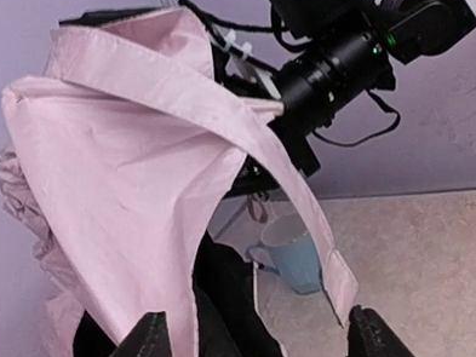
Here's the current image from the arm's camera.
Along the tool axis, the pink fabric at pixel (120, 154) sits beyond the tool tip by 0.09 m.
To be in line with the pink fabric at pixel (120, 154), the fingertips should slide 0.06 m left.
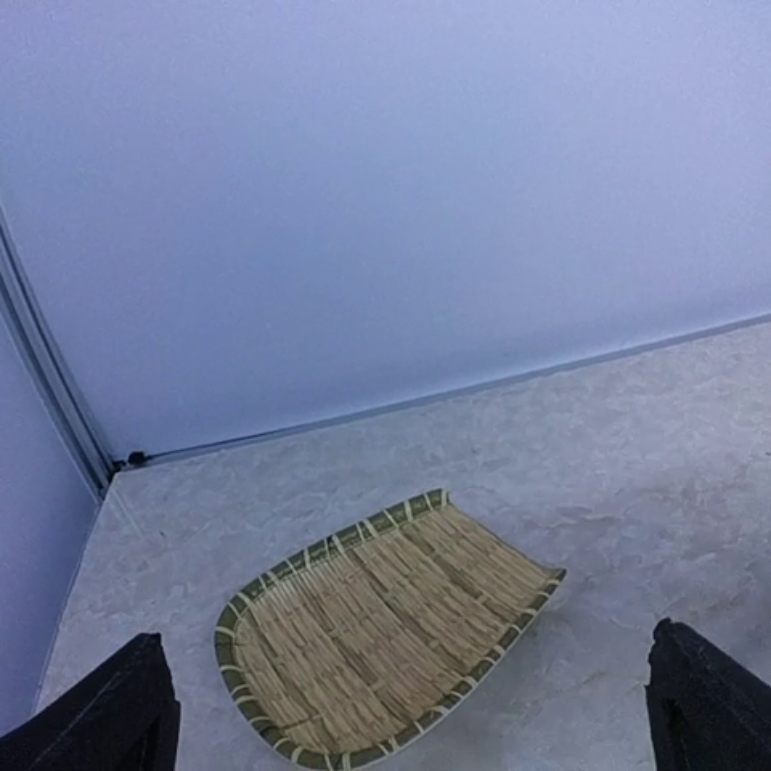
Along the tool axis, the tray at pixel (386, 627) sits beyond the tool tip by 0.19 m.
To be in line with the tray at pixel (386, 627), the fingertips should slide 0.01 m left.
